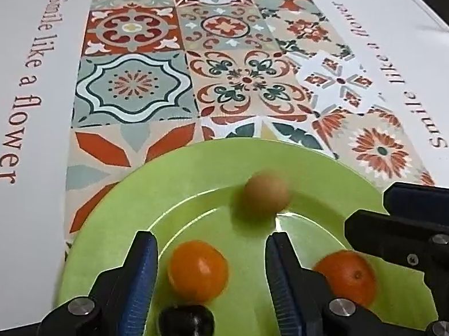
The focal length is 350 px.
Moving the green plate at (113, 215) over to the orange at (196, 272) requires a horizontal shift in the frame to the right.
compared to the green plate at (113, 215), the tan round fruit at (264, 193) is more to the right in this shot.
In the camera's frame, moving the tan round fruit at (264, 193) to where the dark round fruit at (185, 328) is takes 4.4 cm to the left, 5.8 cm down and 5.5 cm back.
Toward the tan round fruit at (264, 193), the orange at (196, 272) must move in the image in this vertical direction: up.
